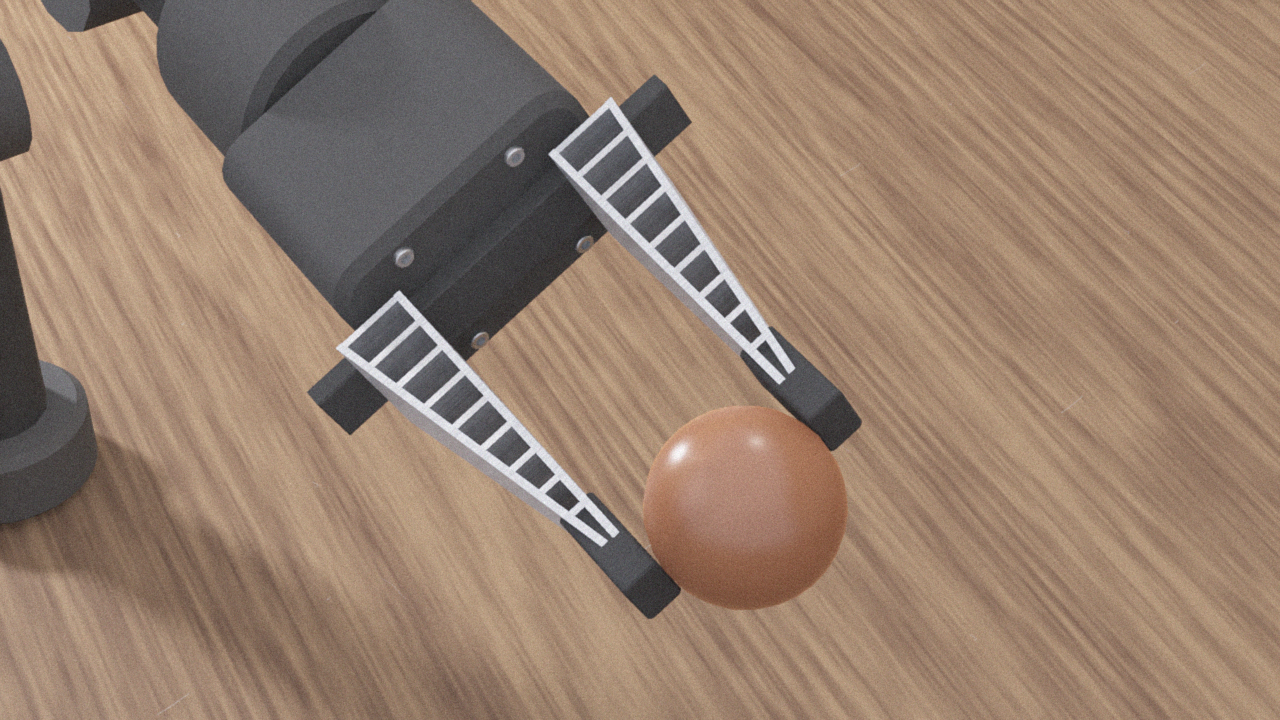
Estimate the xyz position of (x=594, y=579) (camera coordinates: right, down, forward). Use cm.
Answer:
(-1.9, 9.1, 106.5)

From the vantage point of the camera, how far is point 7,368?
3.523ft

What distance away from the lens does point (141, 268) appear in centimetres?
124.5

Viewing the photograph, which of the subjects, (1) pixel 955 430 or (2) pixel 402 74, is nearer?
(2) pixel 402 74

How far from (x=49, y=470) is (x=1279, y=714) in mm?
516

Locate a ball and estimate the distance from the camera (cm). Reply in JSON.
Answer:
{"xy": [745, 507], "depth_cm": 51.7}

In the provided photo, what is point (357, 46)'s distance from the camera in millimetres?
612

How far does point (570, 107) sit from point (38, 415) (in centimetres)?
57.3

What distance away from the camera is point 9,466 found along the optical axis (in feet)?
3.55

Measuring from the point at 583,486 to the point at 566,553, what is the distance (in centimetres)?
4.3

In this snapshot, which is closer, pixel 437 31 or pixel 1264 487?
pixel 437 31

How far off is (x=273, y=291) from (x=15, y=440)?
17.6 cm

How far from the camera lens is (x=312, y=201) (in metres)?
0.59

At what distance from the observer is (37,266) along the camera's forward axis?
1249mm

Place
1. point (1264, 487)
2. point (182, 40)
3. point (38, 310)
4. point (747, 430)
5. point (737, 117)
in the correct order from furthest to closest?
point (737, 117)
point (38, 310)
point (1264, 487)
point (182, 40)
point (747, 430)

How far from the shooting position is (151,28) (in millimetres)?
1421

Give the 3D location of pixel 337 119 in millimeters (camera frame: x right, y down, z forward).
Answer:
(-71, -56, 603)

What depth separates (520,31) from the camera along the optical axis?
1407mm
